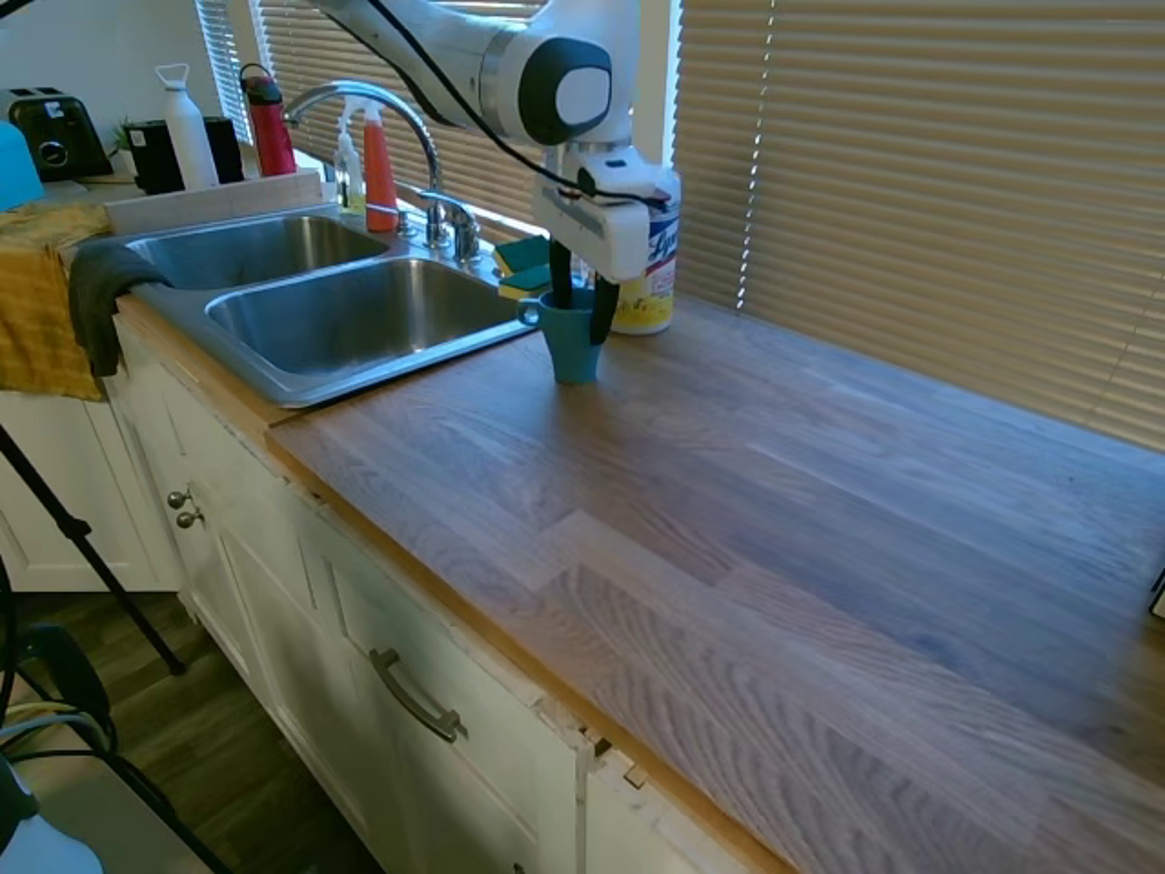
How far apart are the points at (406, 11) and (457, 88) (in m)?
0.067
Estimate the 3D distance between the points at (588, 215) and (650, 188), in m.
0.075
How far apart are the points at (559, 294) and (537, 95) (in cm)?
29.1
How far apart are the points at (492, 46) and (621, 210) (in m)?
0.178
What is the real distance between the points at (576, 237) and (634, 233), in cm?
9.1
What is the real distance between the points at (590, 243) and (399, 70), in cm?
23.3
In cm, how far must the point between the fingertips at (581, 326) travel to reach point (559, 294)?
4.8
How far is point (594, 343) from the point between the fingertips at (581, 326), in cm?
5.0
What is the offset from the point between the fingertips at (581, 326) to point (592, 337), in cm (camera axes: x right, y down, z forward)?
1.2, 1.9, -4.5
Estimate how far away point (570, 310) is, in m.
0.871
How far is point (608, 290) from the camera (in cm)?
75.6
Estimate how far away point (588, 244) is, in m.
0.735
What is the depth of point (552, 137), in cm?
61.3
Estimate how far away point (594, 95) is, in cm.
61.4
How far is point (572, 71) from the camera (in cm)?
58.6
